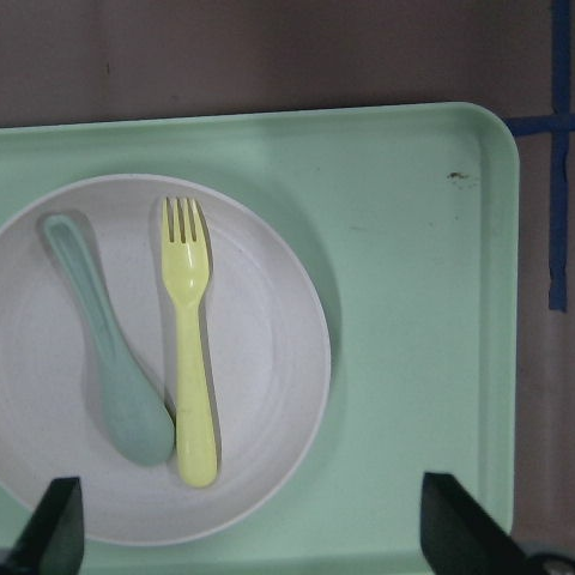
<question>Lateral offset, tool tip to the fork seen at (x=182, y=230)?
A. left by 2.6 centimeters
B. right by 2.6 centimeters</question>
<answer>A</answer>
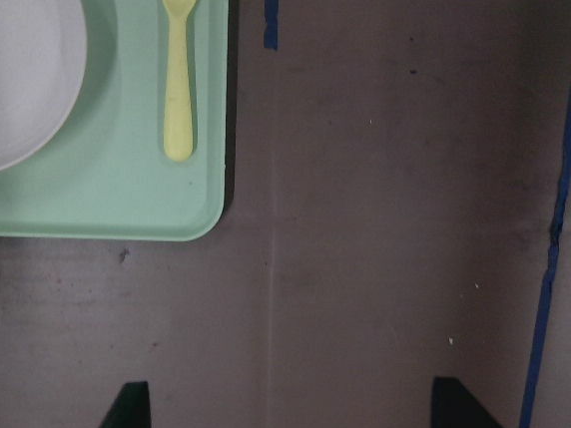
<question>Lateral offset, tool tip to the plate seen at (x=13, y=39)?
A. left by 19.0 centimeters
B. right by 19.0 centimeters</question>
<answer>A</answer>
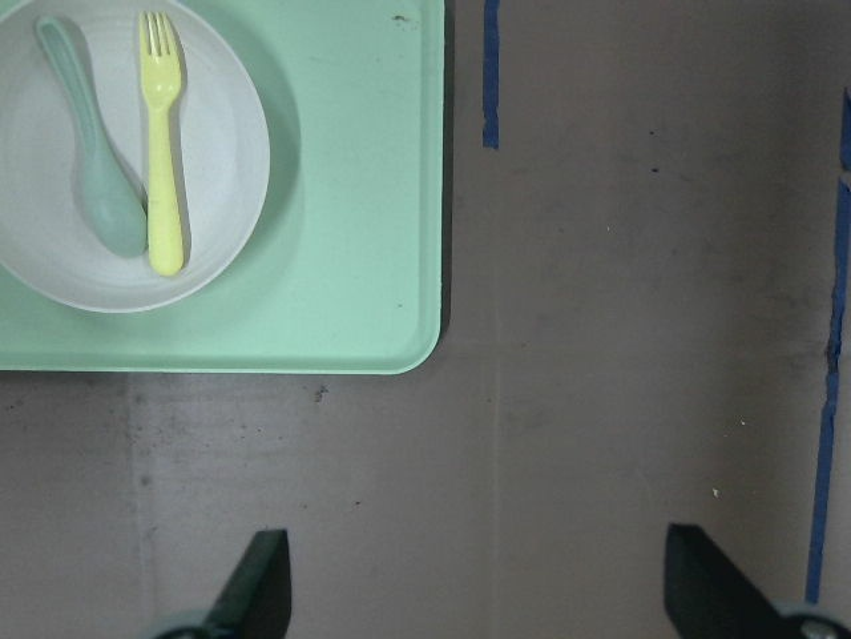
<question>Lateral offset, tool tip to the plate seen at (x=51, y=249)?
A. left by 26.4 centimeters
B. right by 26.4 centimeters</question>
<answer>A</answer>
